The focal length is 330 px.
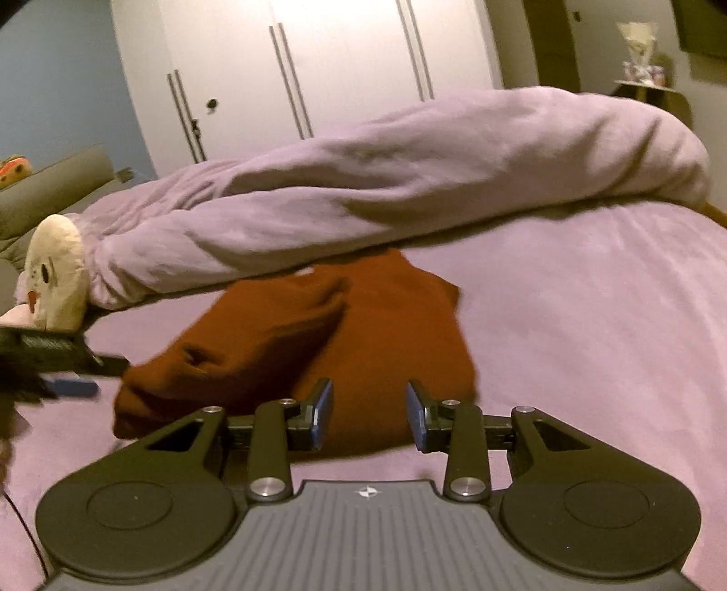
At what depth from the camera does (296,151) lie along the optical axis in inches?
19.41

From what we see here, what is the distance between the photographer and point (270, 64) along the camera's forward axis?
1.710m

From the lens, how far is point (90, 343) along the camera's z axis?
0.486 meters

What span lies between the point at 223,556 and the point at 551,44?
3.870 m

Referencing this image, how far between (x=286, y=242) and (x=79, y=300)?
50.0 cm

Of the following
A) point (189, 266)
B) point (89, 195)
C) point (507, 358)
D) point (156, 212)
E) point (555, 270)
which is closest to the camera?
point (507, 358)

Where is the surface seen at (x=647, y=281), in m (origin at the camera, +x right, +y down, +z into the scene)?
(0.294, -0.024, 0.263)

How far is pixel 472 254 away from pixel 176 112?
2.496 m

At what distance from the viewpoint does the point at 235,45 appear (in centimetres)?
161.0

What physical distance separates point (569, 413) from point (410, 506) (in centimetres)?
18.6

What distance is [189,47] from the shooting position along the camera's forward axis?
5.164 feet

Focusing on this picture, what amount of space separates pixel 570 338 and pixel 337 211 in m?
0.324

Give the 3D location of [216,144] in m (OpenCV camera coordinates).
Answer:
(-1.060, -1.135, 2.037)

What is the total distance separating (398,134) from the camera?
40.4cm

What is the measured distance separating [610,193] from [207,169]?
0.861 meters

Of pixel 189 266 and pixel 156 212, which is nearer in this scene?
pixel 189 266

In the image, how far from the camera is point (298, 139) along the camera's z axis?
79.71 inches

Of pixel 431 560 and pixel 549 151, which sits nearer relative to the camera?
pixel 431 560

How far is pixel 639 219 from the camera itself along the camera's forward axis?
1.159ft

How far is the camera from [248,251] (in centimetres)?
46.7

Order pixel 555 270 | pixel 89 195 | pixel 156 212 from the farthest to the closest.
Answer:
pixel 89 195 → pixel 156 212 → pixel 555 270

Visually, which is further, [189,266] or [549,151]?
[189,266]

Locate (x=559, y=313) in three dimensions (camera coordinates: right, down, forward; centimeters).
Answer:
(17.1, 0.8, 26.7)
